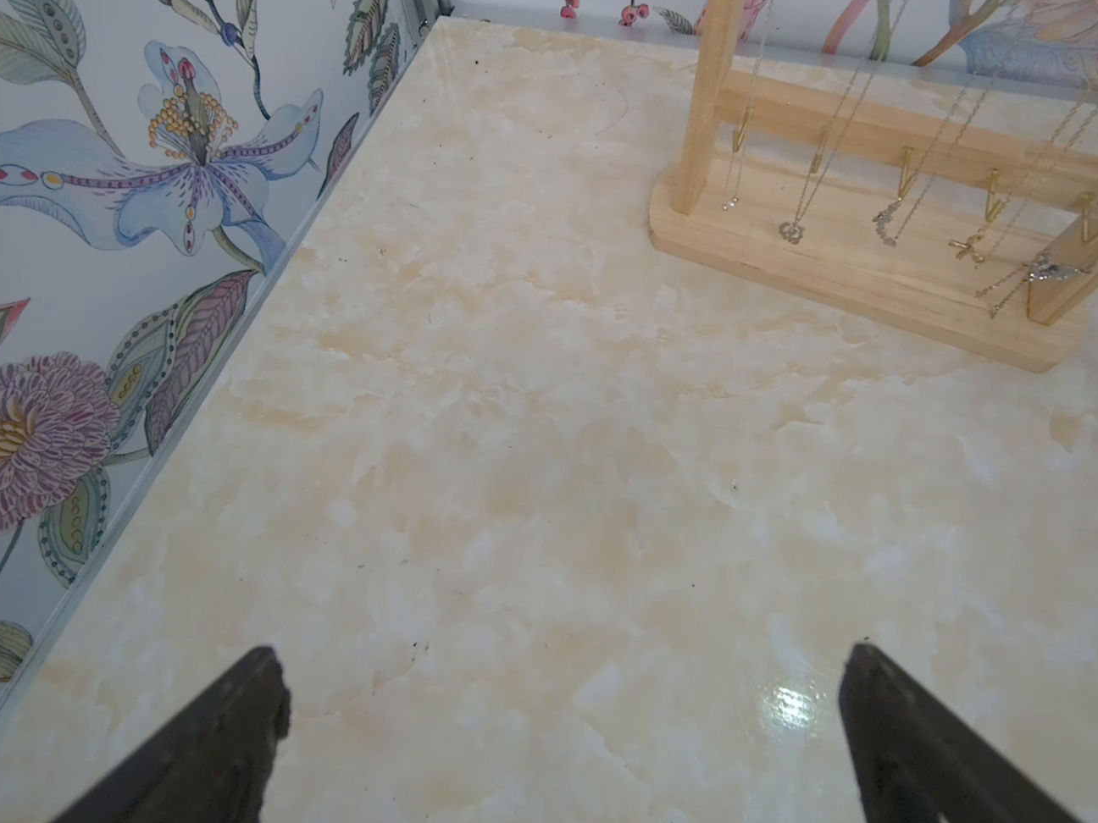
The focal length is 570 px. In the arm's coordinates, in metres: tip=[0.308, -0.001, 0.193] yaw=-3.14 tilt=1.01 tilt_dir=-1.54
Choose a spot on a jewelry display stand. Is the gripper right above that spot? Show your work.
Jewelry display stand: pixel (815, 272)
Where the gripper would land: (585, 706)
Error right in the image ≈ 0.145 m
Error up in the image ≈ 0.216 m
Image right, in the arm's axes = (cos(yaw), sin(yaw)) = (cos(-3.14), sin(-3.14)) = (-1.000, -0.002)
Image up, in the arm's axes = (-sin(yaw), cos(yaw)) = (0.002, -1.000)
Move = error right * image right + error up * image up = 0.145 * (-1.000, -0.002) + 0.216 * (0.002, -1.000) = (-0.145, -0.216) m
New position = tip + move = (0.308, -0.001) + (-0.145, -0.216) = (0.163, -0.217) m
Distance to move = sqrt((-0.145)^2 + (-0.216)^2) = 0.260 m
Lined up (within 0.02 m)? 0.260 >= 0.02, so no
